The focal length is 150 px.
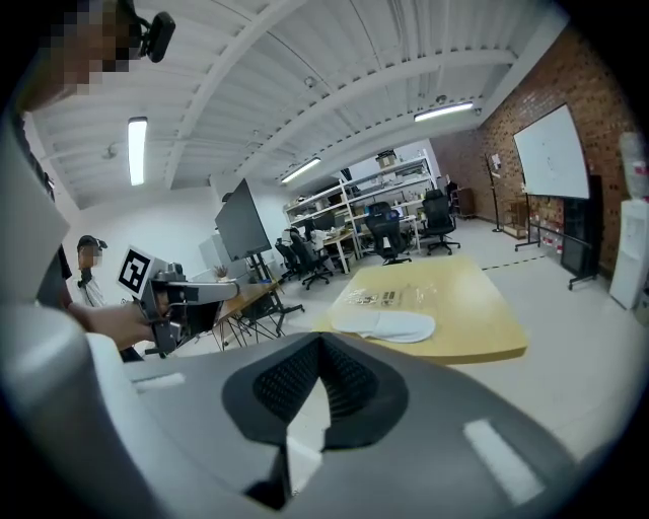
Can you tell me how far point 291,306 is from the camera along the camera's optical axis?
2350 millimetres

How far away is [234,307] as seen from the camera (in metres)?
0.940

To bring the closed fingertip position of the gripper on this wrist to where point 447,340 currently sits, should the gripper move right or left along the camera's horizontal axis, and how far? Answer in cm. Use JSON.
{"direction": "right", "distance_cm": 29.8}

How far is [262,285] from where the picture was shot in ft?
4.270

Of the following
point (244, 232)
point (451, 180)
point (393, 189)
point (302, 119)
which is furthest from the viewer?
point (451, 180)

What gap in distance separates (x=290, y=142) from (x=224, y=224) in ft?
7.088

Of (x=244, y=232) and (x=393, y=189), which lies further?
(x=393, y=189)

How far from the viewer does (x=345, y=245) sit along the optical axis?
13.913 ft

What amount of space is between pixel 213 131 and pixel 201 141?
0.260 meters

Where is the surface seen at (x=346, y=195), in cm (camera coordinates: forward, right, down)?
(340.7, 50.7, -142.6)

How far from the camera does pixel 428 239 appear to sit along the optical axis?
3.144 m

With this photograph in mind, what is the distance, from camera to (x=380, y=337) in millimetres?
370

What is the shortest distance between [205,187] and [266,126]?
5.774 feet

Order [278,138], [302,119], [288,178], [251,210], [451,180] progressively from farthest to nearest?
[451,180] > [288,178] > [278,138] > [302,119] > [251,210]

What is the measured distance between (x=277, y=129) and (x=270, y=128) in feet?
0.446

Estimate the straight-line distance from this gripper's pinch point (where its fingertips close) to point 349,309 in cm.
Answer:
49.2

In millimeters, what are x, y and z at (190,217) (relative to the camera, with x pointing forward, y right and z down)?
(2223, -2461, -710)

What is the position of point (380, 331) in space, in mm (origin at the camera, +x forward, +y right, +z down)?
(381, 154, 208)

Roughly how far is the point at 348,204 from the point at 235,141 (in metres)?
2.581

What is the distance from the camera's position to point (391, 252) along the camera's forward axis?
2.132 meters

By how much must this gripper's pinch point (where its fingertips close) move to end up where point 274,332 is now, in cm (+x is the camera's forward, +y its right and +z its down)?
(166.1, -63.0, 92.3)

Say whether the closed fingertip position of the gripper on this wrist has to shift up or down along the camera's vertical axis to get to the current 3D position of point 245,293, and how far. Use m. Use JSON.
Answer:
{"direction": "down", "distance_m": 0.263}

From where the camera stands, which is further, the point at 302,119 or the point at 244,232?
the point at 302,119

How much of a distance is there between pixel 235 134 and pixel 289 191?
2829mm

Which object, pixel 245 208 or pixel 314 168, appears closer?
pixel 245 208

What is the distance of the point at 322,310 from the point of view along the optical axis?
1.981m

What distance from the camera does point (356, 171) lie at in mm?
5635
